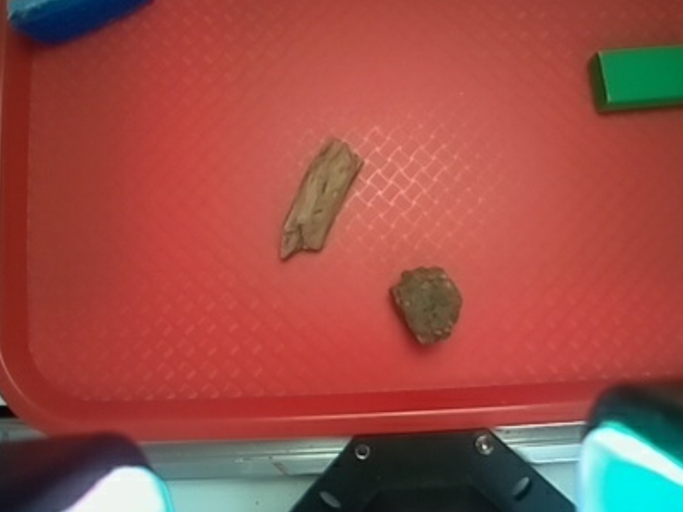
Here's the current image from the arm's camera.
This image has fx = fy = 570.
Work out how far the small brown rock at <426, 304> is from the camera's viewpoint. Approximately 28.0 centimetres.
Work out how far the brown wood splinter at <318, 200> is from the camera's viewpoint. Approximately 29.5 centimetres.
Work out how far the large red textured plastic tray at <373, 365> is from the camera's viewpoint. Approximately 29.0 centimetres.
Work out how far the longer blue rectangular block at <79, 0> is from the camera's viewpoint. Approximately 30.1 centimetres.
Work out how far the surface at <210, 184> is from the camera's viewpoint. Approximately 30.5 centimetres.
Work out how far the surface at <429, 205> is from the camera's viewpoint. Approximately 29.8 centimetres.
